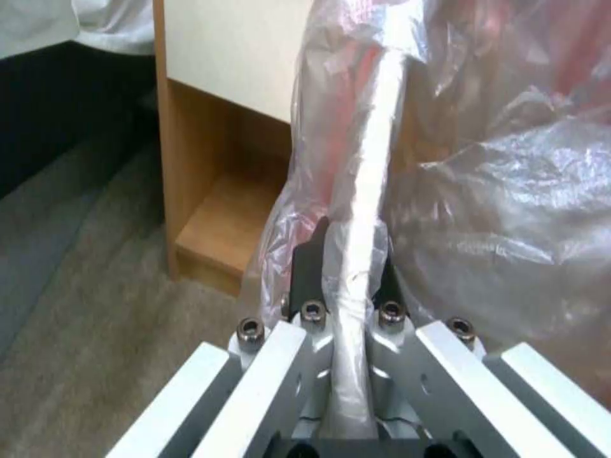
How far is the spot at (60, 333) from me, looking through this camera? 455 millimeters
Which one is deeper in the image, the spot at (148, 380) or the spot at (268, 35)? the spot at (148, 380)
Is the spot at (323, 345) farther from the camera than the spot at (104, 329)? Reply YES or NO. NO
